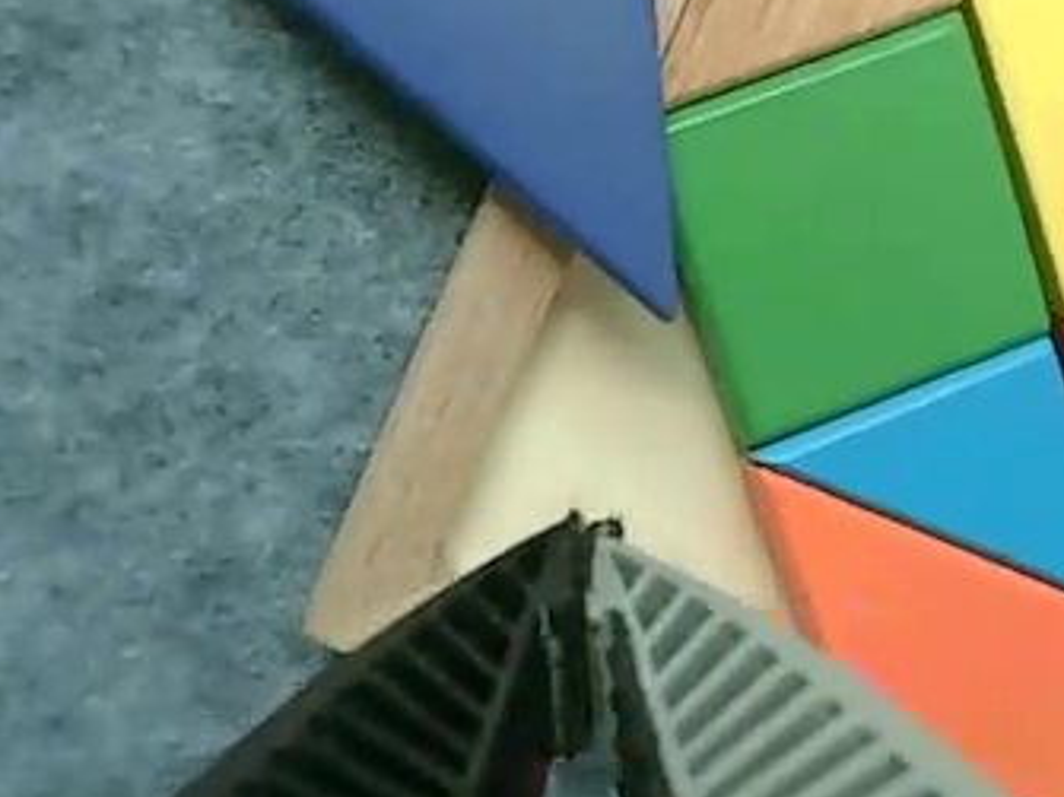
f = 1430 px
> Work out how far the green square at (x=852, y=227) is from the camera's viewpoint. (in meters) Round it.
I'd say 0.15 meters.
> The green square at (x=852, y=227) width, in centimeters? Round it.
Just about 4 centimeters.
